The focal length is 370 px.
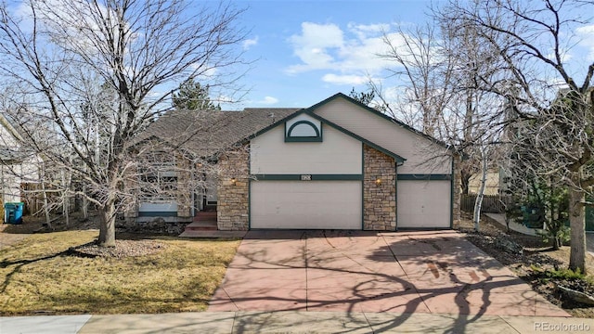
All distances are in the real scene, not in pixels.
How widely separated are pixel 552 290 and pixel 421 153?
24.7 feet

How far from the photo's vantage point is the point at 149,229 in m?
14.9

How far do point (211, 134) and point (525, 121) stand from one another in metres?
8.77

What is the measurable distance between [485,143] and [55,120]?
10499mm

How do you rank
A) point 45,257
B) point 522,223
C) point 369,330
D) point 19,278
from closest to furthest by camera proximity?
1. point 369,330
2. point 19,278
3. point 45,257
4. point 522,223

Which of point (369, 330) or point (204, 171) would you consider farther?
point (204, 171)

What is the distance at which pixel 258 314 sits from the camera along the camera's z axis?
6.77m

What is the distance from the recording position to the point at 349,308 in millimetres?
7117

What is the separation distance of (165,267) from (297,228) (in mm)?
6135

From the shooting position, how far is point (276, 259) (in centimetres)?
1059

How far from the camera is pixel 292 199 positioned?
47.7ft

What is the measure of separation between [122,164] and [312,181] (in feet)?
23.0

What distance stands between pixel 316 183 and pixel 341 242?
9.30ft

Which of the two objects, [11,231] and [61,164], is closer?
[61,164]

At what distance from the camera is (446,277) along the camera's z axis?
899 cm

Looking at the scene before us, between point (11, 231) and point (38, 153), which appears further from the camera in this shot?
point (11, 231)

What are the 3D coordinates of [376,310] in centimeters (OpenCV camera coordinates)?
(151, 273, 706)

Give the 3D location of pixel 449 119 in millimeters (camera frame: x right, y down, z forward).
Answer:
(5571, -1744, 13523)

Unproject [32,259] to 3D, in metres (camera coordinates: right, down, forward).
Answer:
(-6.94, 2.43, 9.73)

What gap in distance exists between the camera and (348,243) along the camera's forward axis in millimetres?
12430

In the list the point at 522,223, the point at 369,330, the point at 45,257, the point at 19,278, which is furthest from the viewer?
the point at 522,223

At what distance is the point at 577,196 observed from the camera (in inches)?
356

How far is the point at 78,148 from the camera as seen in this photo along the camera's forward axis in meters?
9.44
